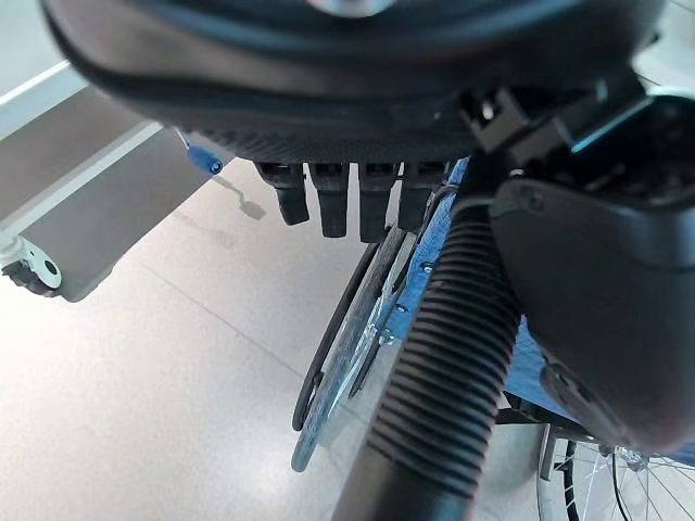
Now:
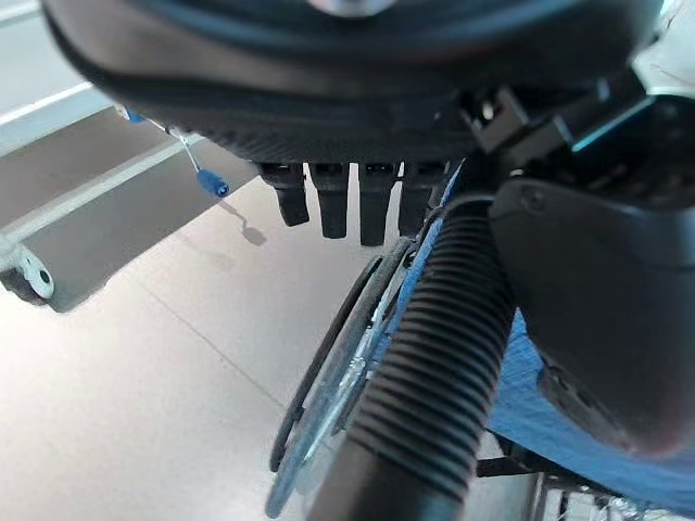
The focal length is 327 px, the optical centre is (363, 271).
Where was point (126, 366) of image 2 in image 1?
[145, 348]
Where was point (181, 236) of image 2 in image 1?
[180, 214]
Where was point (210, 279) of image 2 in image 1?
[214, 257]
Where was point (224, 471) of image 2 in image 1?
[251, 437]
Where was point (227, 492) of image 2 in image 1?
[256, 455]
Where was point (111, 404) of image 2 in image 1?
[136, 384]
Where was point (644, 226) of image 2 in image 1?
on the gripper
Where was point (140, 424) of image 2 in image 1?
[167, 401]
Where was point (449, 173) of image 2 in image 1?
on the gripper
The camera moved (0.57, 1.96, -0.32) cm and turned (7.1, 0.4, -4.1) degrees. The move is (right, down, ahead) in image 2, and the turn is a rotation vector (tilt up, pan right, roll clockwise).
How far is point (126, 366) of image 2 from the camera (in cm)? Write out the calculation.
In image 1: (145, 348)
Lens distortion: small
Corrected for the turn = (145, 348) rotated by (-7.1, -0.4, 4.1) degrees = (127, 376)
Disparity in y = 376 - 366 = 10 px
Pixels from centre = 376 - 271 = 105 px
Depth = (focal length · move down - pixels from centre · move ahead) / disparity = (327 · 1.96 - 105 · (-0.32)) / 10 = (640.92 - (-33.6)) / 10 = 674.52 / 10 = 67.5 cm
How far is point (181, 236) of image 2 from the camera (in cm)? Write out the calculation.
In image 1: (180, 214)
Lens distortion: small
Corrected for the turn = (180, 214) rotated by (-7.1, -0.4, 4.1) degrees = (183, 242)
Disparity in y = 242 - 236 = 6 px, too small to triangulate
Depth by eye ≈ 84.0 cm
